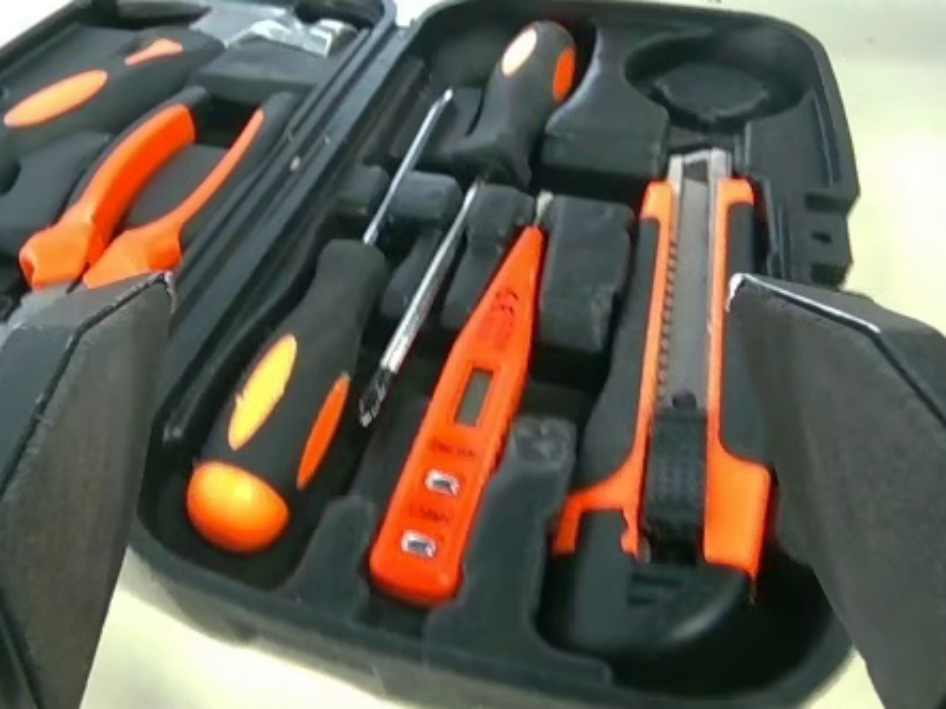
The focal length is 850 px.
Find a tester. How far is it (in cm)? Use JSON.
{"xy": [470, 406], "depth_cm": 18.4}
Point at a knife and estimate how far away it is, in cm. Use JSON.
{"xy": [682, 385], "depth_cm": 18.4}
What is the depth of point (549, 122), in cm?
26.2
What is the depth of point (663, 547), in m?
0.156
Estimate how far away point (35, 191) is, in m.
0.258
